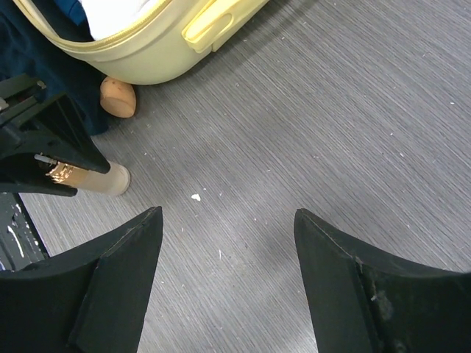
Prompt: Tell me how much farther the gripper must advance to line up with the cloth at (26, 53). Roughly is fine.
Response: 0.20 metres

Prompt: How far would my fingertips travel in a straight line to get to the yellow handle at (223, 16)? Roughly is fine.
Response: 0.19 metres

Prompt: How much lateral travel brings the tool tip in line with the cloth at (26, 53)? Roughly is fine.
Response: 0.20 metres left

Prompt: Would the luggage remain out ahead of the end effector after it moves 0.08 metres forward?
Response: Yes

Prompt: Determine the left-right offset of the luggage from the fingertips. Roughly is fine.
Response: 0.04 metres left

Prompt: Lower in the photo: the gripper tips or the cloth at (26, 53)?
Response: The gripper tips

